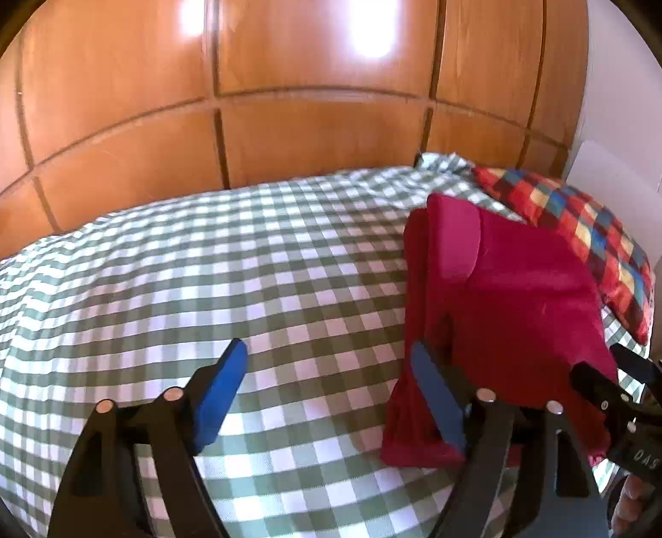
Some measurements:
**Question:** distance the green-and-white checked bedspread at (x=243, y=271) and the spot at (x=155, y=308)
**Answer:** 9.0 cm.

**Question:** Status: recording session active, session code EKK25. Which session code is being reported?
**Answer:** The session code is EKK25.

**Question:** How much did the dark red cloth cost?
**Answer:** I can't tell its price from a photo.

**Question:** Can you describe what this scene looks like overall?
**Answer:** A surface covered in green-and-white checked fabric sits against a wall of shiny wooden panels. A dark red folded cloth lies on it near a colourful plaid fabric item, and black gripper parts with blue pads reach in from the bottom. Part of a hand is visible at the lower right edge.

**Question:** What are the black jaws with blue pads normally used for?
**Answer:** They are normally used for gripping and picking up objects.

